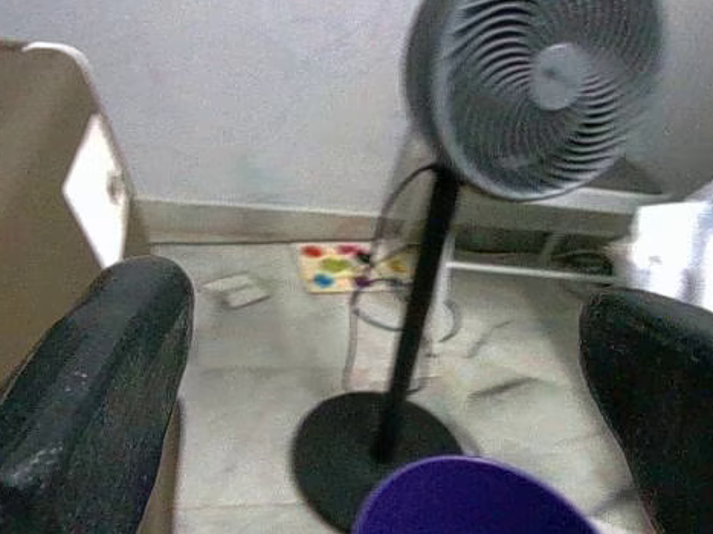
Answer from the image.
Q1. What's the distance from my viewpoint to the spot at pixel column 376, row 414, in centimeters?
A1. ~106.1 cm.

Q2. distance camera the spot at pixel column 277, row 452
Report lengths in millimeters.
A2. ~992 mm.

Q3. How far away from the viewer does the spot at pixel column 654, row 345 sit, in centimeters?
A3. ~8.3 cm.

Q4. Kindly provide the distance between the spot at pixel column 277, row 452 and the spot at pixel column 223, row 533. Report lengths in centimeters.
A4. ~15.7 cm.

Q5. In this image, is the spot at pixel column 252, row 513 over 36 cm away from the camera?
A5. Yes.

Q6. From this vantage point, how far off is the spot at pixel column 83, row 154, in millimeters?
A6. ~304 mm.

